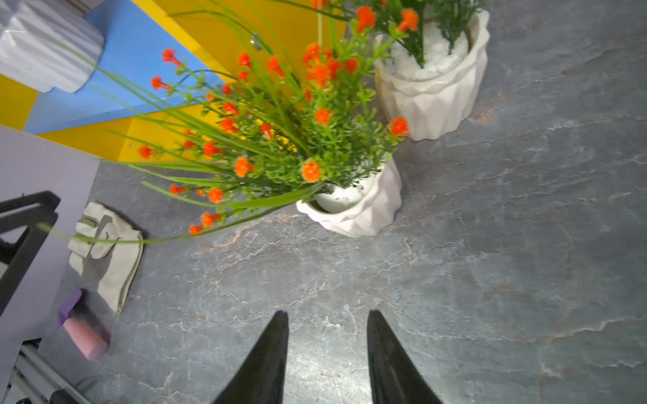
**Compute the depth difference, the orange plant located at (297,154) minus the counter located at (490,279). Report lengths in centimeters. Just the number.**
-5.8

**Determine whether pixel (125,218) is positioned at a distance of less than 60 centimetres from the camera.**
yes

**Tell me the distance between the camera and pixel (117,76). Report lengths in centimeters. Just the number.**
24.8

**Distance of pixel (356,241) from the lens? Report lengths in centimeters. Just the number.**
24.2

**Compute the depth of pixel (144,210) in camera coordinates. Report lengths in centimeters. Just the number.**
41.8

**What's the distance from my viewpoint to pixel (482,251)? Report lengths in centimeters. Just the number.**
19.5

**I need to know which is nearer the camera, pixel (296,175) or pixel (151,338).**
pixel (296,175)

